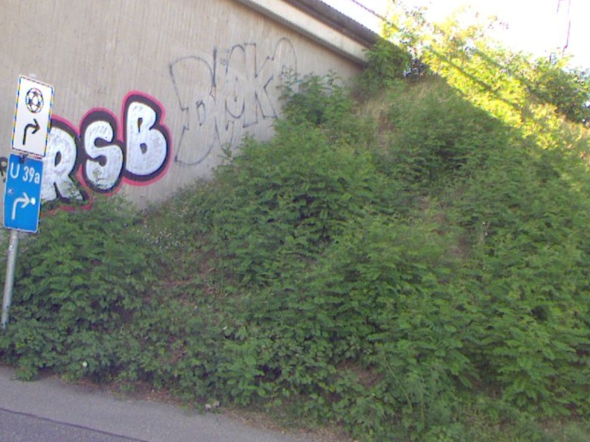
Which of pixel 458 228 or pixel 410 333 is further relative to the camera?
pixel 458 228

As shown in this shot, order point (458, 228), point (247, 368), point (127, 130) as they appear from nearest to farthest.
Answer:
point (247, 368) < point (458, 228) < point (127, 130)

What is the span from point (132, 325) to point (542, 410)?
15.3 feet

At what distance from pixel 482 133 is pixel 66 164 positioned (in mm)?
6571

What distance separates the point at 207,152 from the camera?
47.4 ft

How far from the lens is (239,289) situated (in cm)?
1045

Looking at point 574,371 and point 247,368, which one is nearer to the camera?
point 247,368

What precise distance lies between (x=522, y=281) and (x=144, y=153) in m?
6.28

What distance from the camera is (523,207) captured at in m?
11.2

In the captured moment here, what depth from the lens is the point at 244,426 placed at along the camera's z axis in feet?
26.2

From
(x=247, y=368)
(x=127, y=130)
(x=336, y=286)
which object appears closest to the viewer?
(x=247, y=368)

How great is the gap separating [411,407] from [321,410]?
2.93 feet

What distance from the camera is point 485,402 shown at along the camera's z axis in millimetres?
8614

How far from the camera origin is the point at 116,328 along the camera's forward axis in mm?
9832

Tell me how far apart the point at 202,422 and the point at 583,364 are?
432 centimetres

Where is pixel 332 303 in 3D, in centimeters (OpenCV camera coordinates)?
(39, 88, 912)

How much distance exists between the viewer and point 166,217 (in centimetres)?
1258

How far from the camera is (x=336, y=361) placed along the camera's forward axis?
30.3ft

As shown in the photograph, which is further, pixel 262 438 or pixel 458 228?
pixel 458 228

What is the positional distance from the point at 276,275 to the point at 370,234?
4.53 feet

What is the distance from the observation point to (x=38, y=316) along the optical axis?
9537mm

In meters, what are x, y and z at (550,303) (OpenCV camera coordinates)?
(2.64, 0.86, 9.29)

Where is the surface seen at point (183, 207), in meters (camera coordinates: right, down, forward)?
(-1.78, -0.21, 12.91)
